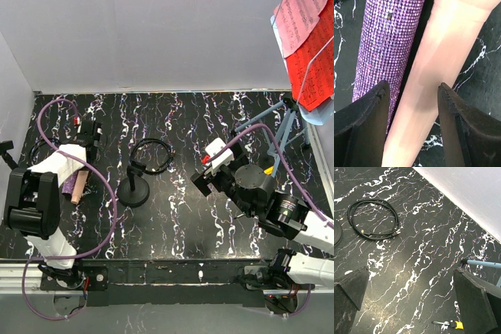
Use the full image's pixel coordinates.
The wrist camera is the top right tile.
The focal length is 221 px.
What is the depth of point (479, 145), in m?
0.055
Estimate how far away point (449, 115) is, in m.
0.098
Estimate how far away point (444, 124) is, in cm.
11.0
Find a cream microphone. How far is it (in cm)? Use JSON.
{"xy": [458, 32], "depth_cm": 13.6}
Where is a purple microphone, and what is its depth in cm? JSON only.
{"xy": [394, 2], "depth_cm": 13.9}
